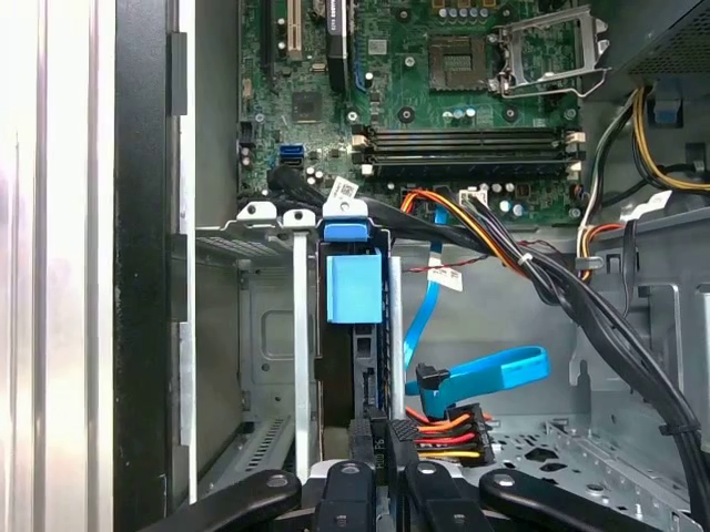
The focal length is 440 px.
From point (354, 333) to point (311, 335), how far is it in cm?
1.8

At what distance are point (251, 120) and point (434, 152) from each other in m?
0.132

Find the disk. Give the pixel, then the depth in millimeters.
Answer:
[353, 287], 169 millimeters

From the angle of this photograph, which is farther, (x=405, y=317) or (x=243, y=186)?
(x=405, y=317)

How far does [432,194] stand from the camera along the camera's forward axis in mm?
275

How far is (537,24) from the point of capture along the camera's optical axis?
1.008 feet

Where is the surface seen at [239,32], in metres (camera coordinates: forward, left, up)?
(0.319, 0.083, 0.174)

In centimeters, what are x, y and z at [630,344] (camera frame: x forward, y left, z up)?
(21.8, -13.9, -3.6)

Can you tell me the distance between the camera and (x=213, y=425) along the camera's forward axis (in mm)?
241

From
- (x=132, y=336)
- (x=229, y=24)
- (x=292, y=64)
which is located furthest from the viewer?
(x=292, y=64)

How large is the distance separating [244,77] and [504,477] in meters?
0.304

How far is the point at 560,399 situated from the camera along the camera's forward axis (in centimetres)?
32.5

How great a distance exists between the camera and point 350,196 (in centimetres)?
24.0

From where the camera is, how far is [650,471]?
24.4 centimetres

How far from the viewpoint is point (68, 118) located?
0.336 metres

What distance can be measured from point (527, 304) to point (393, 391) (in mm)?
190

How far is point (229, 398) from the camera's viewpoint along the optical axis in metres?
0.281

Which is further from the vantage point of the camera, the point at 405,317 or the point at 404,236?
the point at 405,317

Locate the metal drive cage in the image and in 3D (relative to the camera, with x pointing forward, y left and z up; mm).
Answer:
(262, 334), at (323, 66, -46)
